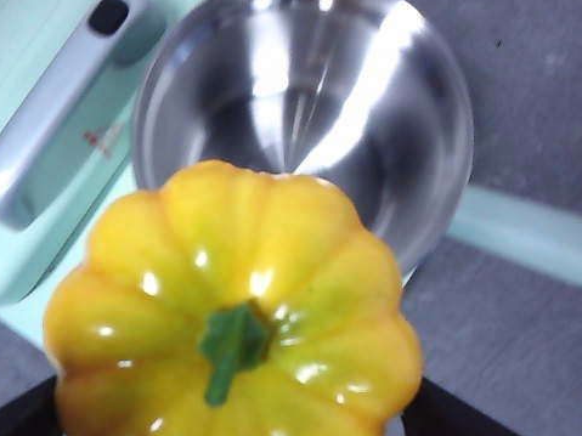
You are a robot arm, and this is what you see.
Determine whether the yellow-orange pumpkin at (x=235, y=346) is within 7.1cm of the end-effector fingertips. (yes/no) yes
